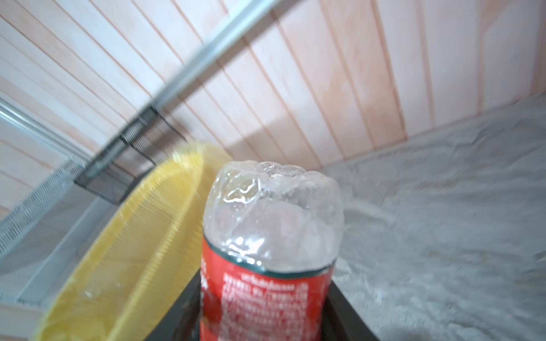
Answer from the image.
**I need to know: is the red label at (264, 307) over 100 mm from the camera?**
No.

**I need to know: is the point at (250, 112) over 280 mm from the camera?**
Yes.

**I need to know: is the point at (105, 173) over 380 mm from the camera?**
Yes.

